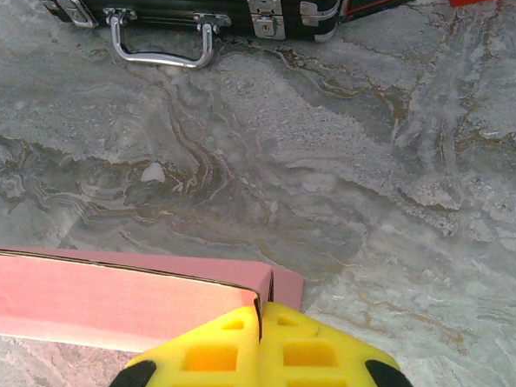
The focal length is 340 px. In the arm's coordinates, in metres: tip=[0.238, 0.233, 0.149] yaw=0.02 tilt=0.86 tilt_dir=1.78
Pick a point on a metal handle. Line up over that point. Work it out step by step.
Metal handle: pixel (117, 16)
Spot straight below the gripper: (306, 332)
Offset right in the image ≈ -0.149 m
Offset up in the image ≈ 0.271 m
Image right, in the arm's axes = (cos(yaw), sin(yaw)) = (cos(0.02), sin(0.02)) = (1.000, 0.020)
Image up, in the arm's axes = (-sin(yaw), cos(yaw)) = (-0.020, 1.000)
Move = offset right · image right + offset up · image up = -0.149 · (1.000, 0.020) + 0.271 · (-0.020, 1.000) = (-0.154, 0.268) m
Target = tip + move = (0.238, 0.233) + (-0.154, 0.268) = (0.084, 0.501) m
Length of the move = √((-0.154)² + 0.268²) = 0.309 m
Lined up before moving (within 0.02 m)? 0.309 ≥ 0.02, so no
